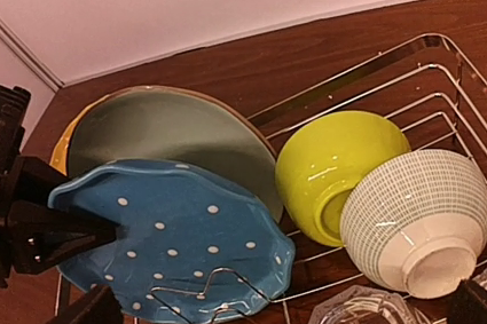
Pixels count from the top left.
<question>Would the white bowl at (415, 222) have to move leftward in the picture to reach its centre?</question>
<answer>yes</answer>
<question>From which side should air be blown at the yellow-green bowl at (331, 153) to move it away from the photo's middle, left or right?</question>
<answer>left</answer>
